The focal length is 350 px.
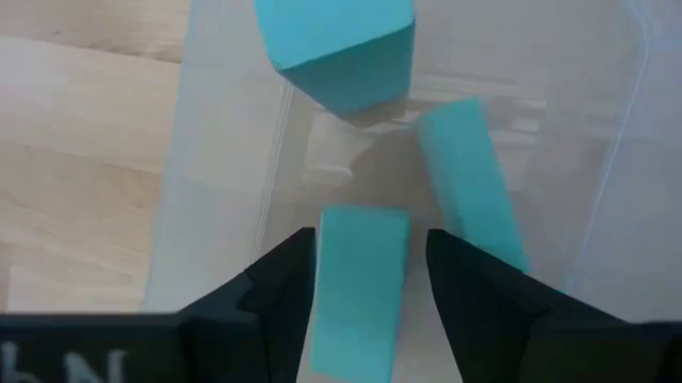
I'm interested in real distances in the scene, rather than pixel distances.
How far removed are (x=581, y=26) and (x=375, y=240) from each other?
98 millimetres

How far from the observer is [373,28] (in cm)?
6.4

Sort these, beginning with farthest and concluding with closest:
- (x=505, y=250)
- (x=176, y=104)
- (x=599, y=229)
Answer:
(x=176, y=104) > (x=599, y=229) > (x=505, y=250)

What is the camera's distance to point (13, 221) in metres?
0.154

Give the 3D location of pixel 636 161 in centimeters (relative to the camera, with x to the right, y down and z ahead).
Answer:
(9.8, -0.9, 11.2)

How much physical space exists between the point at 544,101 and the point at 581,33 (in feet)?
0.079

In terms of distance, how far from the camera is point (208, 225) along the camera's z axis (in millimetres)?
140

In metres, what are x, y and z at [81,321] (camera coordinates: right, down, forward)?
(-0.026, 0.013, 0.034)

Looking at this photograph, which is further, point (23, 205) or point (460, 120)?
point (23, 205)

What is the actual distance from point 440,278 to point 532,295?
31 millimetres

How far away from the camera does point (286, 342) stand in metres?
0.079

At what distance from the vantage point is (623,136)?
0.112m

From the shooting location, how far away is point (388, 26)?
2.51 inches

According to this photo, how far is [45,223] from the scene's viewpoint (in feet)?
0.498

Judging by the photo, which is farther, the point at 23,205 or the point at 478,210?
the point at 23,205

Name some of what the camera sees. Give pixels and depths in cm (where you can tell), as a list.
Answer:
- clear tray (565, 128)
- teal blocks (352, 287): 10.3 cm

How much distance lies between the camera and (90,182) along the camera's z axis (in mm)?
147

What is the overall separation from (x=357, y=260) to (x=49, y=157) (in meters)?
0.145
